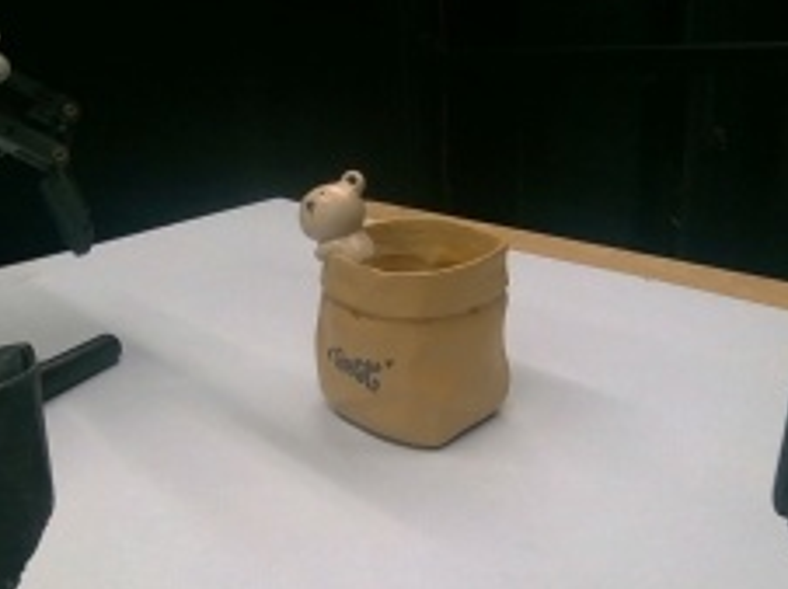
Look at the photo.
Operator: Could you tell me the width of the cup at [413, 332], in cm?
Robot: My estimate is 7.9 cm.
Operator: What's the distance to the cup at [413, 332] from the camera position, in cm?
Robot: It's about 29.0 cm away.
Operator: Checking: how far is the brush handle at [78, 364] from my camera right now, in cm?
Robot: Depth: 39.3 cm.
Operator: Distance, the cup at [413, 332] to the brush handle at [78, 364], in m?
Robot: Somewhere around 0.194 m.
